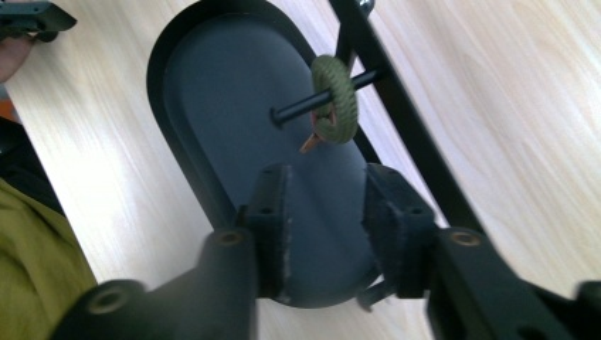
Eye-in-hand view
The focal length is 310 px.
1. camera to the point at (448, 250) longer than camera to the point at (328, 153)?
no
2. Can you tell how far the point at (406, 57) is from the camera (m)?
It's roughly 0.298 m from the lens.
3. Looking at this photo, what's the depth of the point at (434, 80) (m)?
Roughly 0.296 m.
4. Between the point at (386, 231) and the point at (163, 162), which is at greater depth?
The point at (163, 162) sits farther back.
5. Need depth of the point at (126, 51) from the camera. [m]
It's 0.310 m away.
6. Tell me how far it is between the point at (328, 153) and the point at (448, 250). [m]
Roughly 0.230 m in a straight line.
